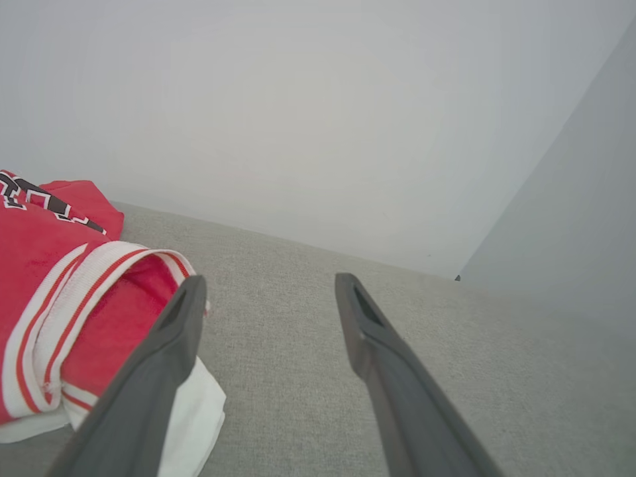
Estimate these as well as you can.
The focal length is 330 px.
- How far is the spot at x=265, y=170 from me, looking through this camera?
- 57.2 centimetres
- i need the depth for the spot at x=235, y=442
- 20.0 centimetres
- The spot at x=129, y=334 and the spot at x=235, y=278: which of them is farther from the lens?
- the spot at x=235, y=278
